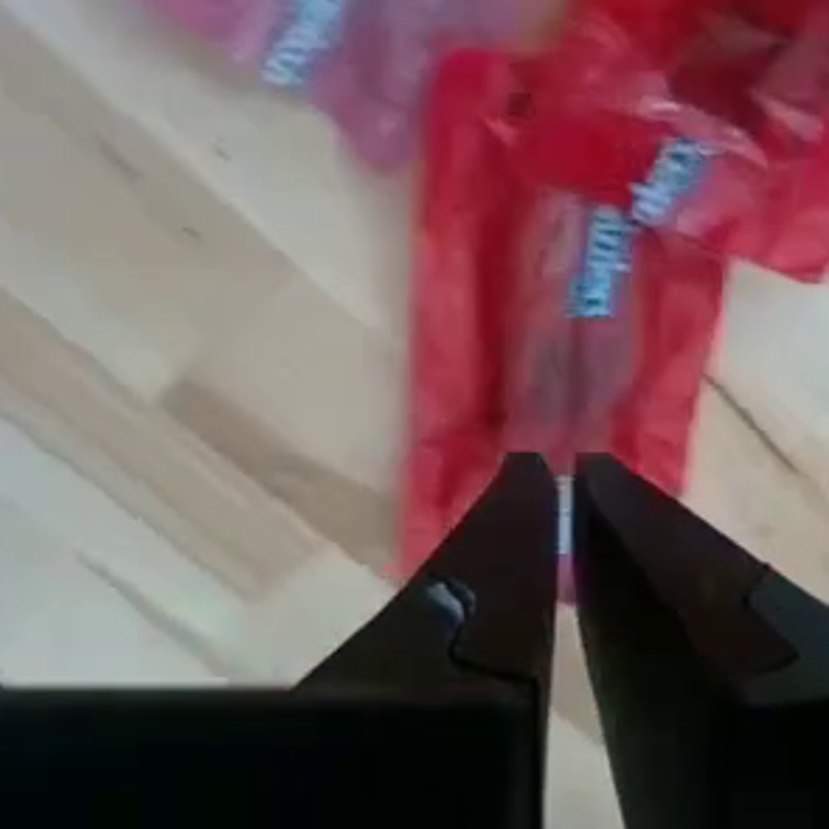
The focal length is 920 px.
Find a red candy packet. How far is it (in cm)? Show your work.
Pixel: (563, 296)
Edge pixels: (414, 309), (717, 320)
Span in pixels = √((717 − 414)² + (320 − 309)²) = 303 px
Real span ≈ 5.2 cm
Distance = focal length × real span / span in pixels = 920 × 5.2 / 303 = 15.8 cm
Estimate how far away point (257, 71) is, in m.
0.14
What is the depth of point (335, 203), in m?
0.16
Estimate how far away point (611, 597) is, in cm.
8.6
